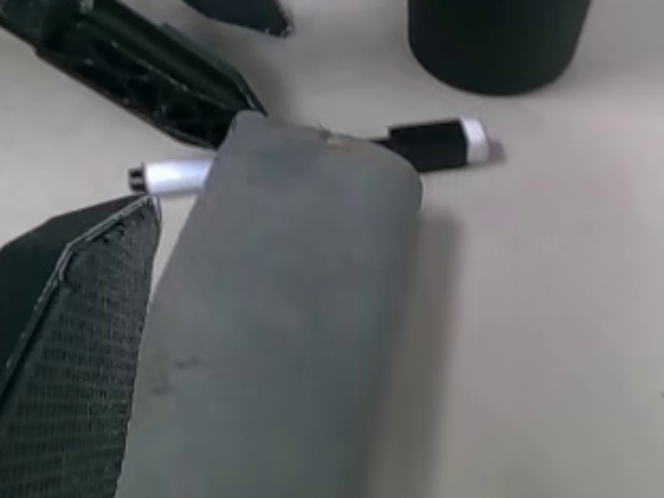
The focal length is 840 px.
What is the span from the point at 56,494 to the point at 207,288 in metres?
0.117

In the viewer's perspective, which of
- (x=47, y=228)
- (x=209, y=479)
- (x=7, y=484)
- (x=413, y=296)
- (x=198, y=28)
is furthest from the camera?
(x=198, y=28)

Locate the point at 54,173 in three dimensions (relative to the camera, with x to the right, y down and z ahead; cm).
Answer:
(-7.7, -2.1, 23.3)

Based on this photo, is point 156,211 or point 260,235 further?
point 260,235

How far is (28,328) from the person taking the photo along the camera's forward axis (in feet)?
0.222

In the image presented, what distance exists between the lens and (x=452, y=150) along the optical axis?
0.770 ft

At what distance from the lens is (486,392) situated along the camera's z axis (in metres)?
0.193

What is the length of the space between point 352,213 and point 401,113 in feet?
0.198

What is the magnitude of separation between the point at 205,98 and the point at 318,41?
0.055 meters

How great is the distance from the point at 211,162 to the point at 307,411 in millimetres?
86

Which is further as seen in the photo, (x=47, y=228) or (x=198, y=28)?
(x=198, y=28)

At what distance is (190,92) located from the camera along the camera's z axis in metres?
0.232

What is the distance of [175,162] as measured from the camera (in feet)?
0.763

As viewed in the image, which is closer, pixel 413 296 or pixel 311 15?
pixel 413 296

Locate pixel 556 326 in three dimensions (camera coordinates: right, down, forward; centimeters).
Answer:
(5.4, 1.8, 20.3)

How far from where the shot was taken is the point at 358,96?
0.835 ft

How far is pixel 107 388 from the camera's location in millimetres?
85

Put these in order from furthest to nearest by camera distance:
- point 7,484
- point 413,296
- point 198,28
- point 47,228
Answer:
point 198,28 → point 413,296 → point 47,228 → point 7,484

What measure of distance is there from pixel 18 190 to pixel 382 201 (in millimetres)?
101

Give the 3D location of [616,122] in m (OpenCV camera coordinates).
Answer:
(0.085, -0.038, 0.247)

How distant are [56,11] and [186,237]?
72 mm

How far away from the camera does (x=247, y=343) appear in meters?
0.179

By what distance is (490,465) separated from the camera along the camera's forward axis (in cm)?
18.2
